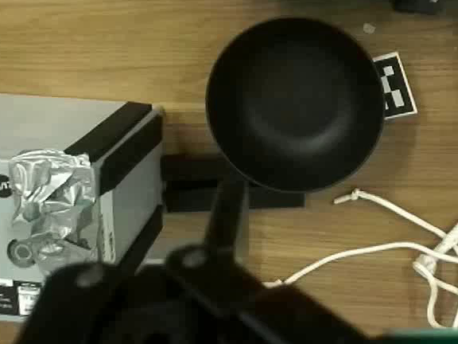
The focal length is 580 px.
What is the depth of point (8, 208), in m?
0.456
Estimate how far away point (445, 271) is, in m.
0.673
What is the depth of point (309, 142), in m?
0.628
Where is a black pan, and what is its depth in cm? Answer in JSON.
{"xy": [295, 103], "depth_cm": 62.3}
